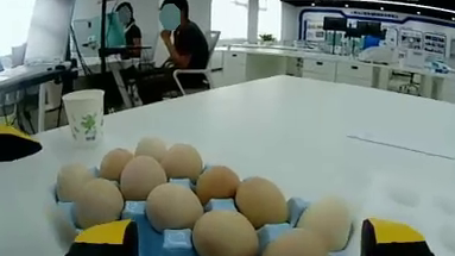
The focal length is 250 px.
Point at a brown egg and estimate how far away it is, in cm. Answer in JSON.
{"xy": [259, 199], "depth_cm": 17.1}
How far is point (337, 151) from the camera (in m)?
0.360
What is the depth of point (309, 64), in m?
2.709
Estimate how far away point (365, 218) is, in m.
0.166
